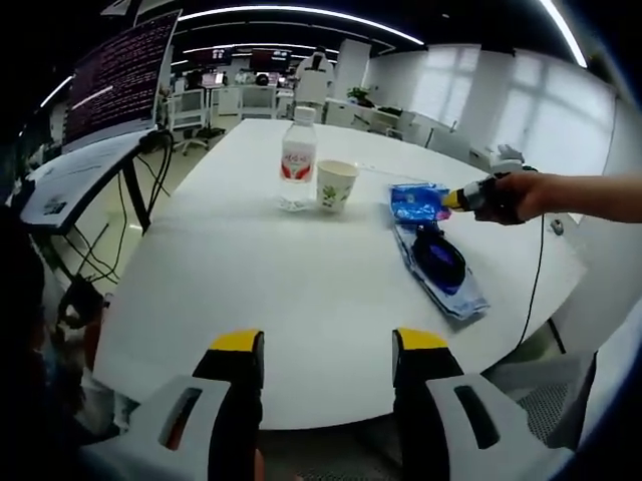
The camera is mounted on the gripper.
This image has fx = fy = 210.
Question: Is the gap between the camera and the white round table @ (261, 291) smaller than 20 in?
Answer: Yes.

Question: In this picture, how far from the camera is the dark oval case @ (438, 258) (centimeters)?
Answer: 31.2

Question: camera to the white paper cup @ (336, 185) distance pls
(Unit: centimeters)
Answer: 34.5

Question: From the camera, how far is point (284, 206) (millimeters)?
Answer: 367

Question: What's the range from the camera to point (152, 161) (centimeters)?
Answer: 200.2

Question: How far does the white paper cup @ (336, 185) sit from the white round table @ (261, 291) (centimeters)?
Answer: 20.6

